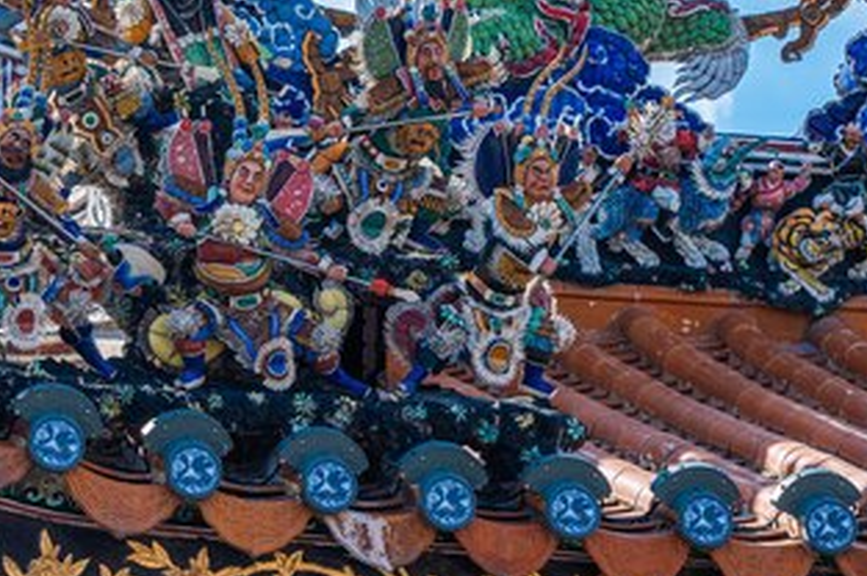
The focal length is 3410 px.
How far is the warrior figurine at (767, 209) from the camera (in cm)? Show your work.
Edge pixels: (809, 167), (734, 260)
Physical size ≈ 36.9 cm
Apparent size = √((809 − 734)² + (260 − 167)²) = 119 px
Distance from the camera = focal length × physical size ÷ apparent size = 3410 × 36.9 ÷ 119 = 1057.4 cm
